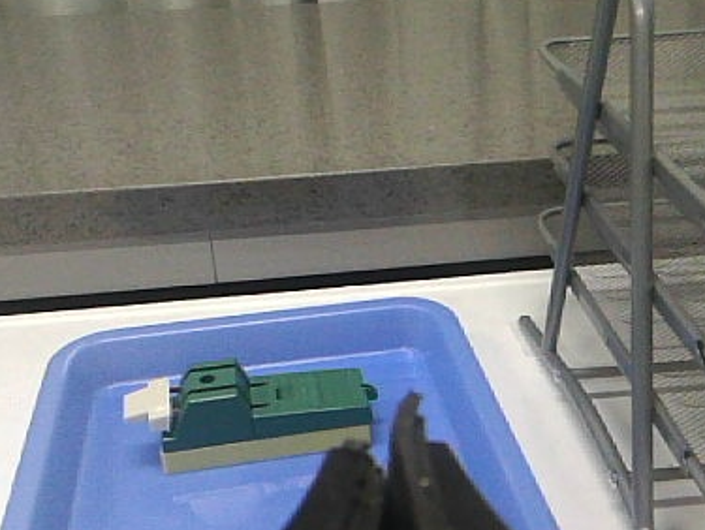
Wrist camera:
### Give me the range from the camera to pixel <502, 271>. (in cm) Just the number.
74.2

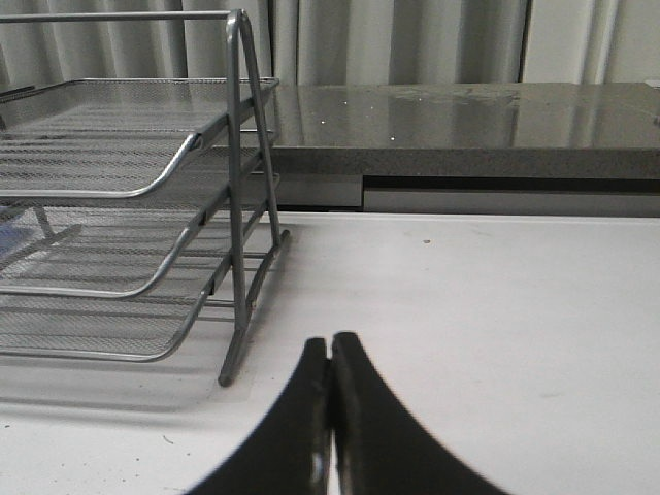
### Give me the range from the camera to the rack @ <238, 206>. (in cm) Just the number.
41.4

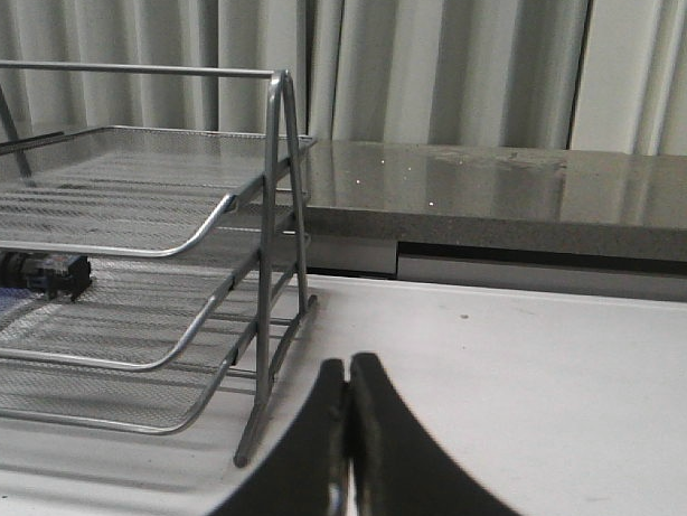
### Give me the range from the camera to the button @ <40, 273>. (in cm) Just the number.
39.9

